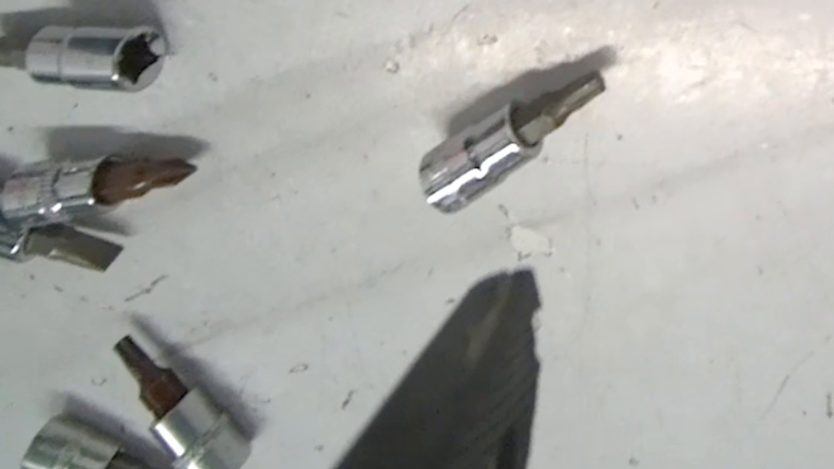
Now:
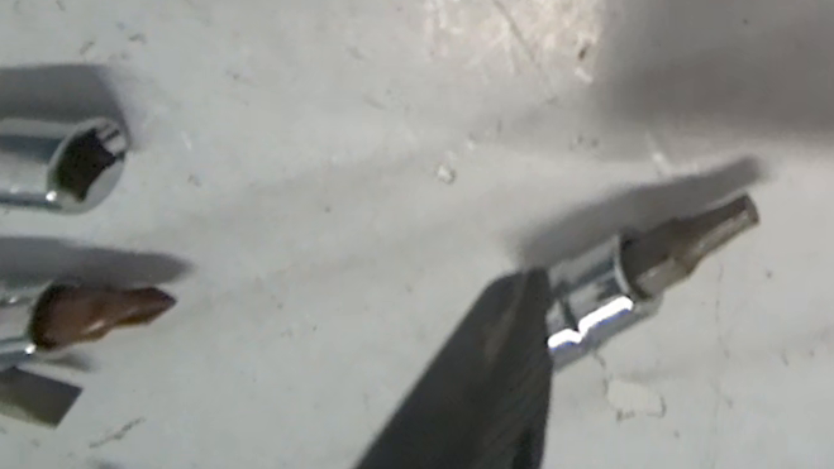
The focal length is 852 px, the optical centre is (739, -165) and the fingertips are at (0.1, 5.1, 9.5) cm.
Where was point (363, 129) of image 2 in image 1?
[333, 33]
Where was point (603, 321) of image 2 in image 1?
[499, 161]
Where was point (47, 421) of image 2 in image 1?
[98, 269]
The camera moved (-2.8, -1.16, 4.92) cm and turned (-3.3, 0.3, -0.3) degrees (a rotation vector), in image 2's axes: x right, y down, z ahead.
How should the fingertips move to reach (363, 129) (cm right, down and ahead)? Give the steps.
In image 1: (333, 33)
Lens distortion: small
With the camera's turn undone = (333, 33) rotated by (3.3, -0.3, 0.3) degrees = (331, -20)
Parallax in y = -20 − 129 = -149 px
Pixels from centre = -20 − (-165) = 145 px
Depth = (focal length × move down − pixels from centre × move ahead) / parallax = (852 × (-1.16) − 145 × 4.92) / (-149) = (-988.32 − 713.4) / (-149) = -1701.72 / (-149) = 11.4 cm
Right of the camera ≈ -5.0 cm
Down from the camera ≈ 3.7 cm
Offset = (right, down, depth) − fingertips = (-5.0, 3.7, 11.4) − (0.1, 5.1, 9.5) = (-5.1, -1.4, 1.9) cm
Is that point where the fingertips would close? no
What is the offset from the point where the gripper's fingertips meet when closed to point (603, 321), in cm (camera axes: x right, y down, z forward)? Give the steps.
In image 1: (499, 161)
Lens distortion: small
With the camera's turn undone = (499, 161) rotated by (3.3, -0.3, 0.3) degrees = (497, 105)
Parallax in y = 105 − 321 = -216 px
Pixels from centre = 105 − (-165) = 270 px
Depth = (focal length × move down − pixels from centre × move ahead) / parallax = (852 × (-1.16) − 270 × 4.92) / (-216) = (-988.32 − 1328.4) / (-216) = -2316.72 / (-216) = 10.7 cm
Right of the camera ≈ -1.7 cm
Down from the camera ≈ 5.7 cm
Offset = (right, down, depth) − fingertips = (-1.7, 5.7, 10.7) − (0.1, 5.1, 9.5) = (-1.8, 0.6, 1.2) cm
Is that point where the fingertips would close? maybe
